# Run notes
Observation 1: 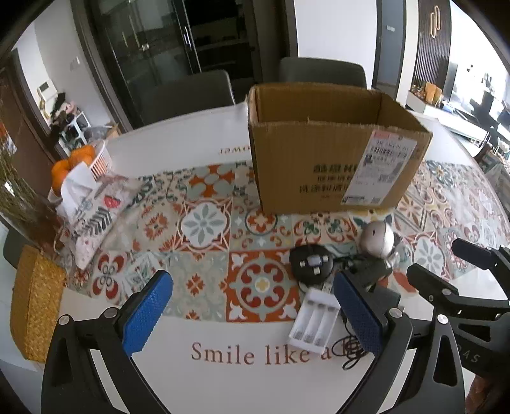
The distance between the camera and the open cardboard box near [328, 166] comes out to 21 centimeters.
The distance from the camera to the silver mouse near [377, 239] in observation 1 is 23 centimeters.
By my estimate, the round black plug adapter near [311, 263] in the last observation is 23 centimeters from the camera.
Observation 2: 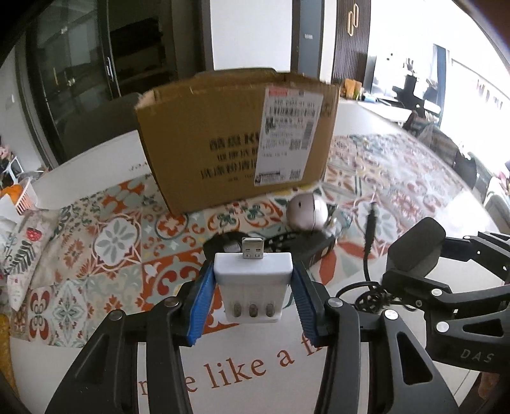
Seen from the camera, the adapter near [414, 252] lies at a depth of 10 centimeters.
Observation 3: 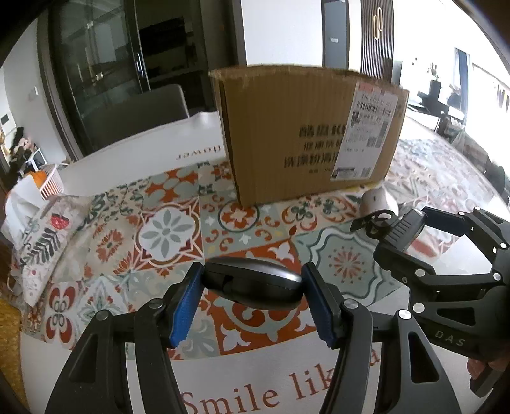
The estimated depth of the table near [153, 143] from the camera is 42 centimeters.
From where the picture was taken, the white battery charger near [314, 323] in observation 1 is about 20 centimeters away.
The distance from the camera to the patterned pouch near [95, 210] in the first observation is 29 centimeters.
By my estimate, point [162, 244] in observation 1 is 30 centimeters from the camera.
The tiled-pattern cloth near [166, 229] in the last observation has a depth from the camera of 23 centimeters.
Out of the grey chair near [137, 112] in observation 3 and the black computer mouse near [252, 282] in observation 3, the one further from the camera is the grey chair.
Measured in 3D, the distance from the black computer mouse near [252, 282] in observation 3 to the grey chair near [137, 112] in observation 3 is 69 centimeters.
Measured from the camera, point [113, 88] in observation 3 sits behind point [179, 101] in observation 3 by 133 centimeters.
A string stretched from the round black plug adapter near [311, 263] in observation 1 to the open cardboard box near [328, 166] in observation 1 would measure 12 centimeters.
